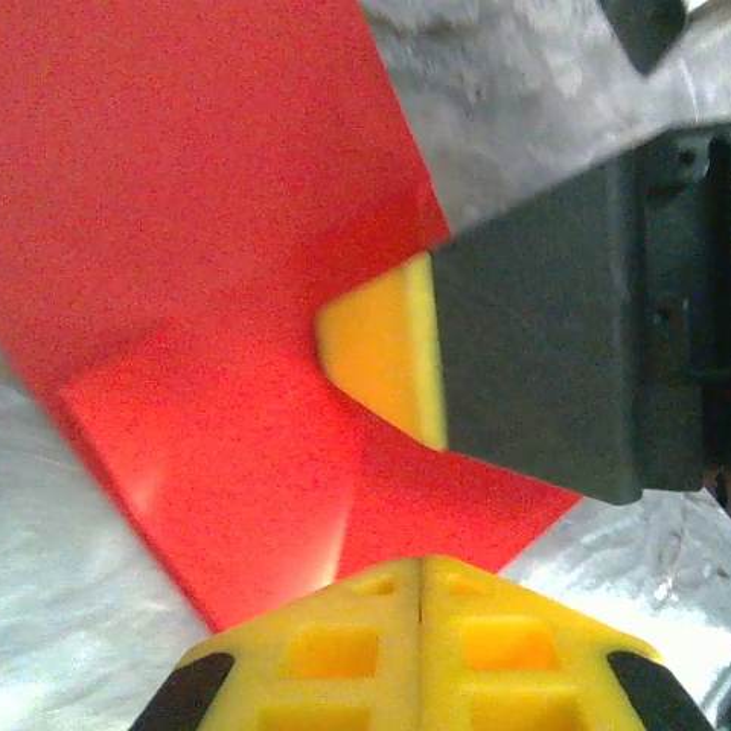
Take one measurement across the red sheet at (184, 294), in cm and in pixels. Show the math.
Physical size ≈ 9.6 cm
Opposite edges: (17, 368), (429, 187)
Size in pixels = sqrt((429 - 17)^2 + (368 - 187)^2) = 450 px
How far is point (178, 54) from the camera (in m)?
0.113
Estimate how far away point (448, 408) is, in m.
0.106
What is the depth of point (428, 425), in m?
0.107
